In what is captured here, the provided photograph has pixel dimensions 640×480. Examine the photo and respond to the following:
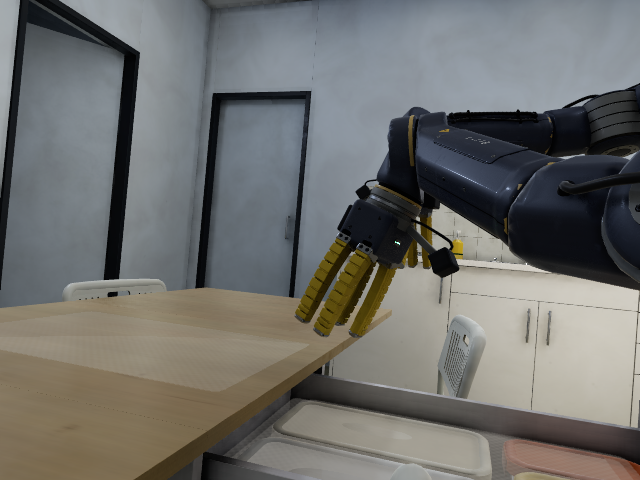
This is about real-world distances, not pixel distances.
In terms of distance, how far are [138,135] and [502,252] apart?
2.415 m

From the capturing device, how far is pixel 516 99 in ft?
9.640

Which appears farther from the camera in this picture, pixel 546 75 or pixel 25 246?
pixel 546 75

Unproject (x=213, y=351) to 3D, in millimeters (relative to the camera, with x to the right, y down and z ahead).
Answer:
(-145, 152, 633)

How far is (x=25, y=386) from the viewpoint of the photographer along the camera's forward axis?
434 mm

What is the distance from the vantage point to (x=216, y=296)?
1.260 meters

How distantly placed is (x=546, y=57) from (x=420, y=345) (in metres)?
1.955

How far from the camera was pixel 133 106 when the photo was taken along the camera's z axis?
287.9 centimetres

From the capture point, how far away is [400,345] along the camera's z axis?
2512 millimetres

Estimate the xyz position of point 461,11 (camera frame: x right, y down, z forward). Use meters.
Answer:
(0.932, -1.504, 3.063)

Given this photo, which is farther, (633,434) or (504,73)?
(504,73)

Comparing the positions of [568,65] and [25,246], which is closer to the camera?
[25,246]

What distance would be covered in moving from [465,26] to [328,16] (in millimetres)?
960

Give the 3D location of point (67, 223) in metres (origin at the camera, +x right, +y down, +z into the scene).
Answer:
(-1.483, -0.097, 2.734)

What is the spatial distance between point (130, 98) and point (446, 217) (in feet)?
6.968

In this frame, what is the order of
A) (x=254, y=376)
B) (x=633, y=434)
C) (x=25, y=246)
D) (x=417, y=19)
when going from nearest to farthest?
(x=254, y=376) → (x=633, y=434) → (x=25, y=246) → (x=417, y=19)

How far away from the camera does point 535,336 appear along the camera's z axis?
2317mm

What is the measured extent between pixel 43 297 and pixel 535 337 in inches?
105.86

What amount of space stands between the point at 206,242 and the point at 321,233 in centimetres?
94.3

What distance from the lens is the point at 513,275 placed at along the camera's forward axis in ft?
7.741

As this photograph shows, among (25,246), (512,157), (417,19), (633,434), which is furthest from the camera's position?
(417,19)

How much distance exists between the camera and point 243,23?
3542mm

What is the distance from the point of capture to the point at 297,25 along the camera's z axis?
3408 mm
